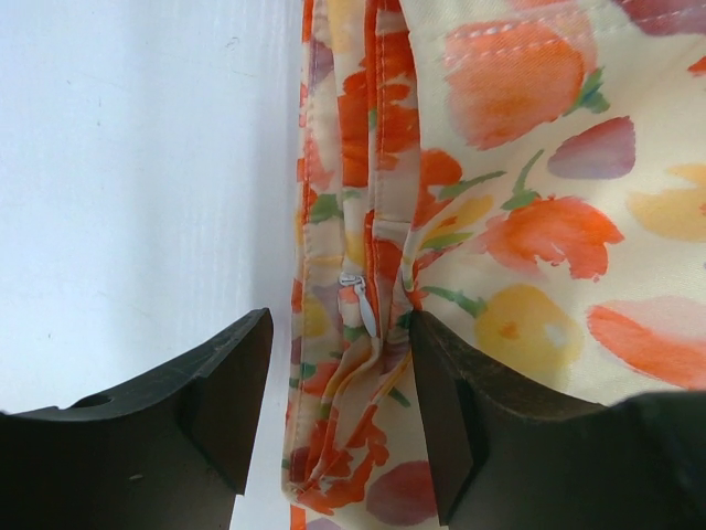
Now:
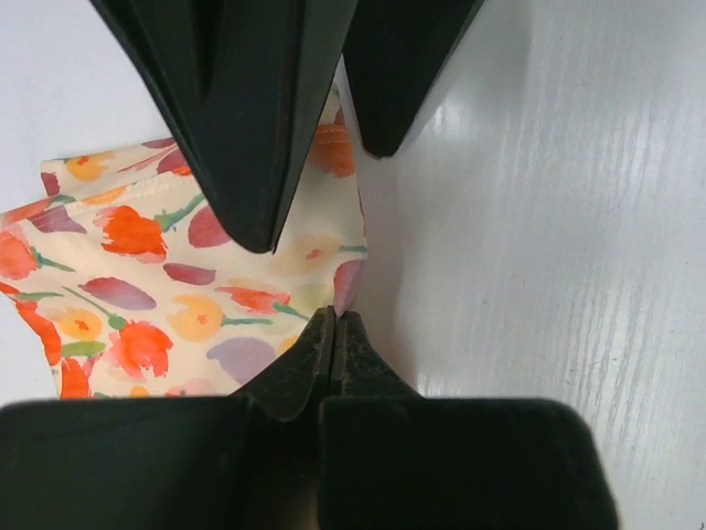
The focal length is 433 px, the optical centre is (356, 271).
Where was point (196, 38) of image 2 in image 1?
moved
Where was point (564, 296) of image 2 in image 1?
out of view
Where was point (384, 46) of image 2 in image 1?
out of view
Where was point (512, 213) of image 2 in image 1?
out of view
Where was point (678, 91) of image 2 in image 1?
out of view
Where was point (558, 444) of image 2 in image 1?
on the gripper
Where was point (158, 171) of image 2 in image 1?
out of view
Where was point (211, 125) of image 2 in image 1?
moved
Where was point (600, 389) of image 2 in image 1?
out of view
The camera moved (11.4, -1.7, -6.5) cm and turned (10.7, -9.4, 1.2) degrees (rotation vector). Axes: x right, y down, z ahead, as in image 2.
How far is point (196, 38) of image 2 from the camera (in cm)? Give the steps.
Same point in image 1: it moved, so can't triangulate
Estimated depth ≈ 7.9 cm
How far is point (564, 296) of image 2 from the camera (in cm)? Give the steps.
Same point in image 1: out of view, so can't triangulate
Estimated depth ≈ 16.4 cm
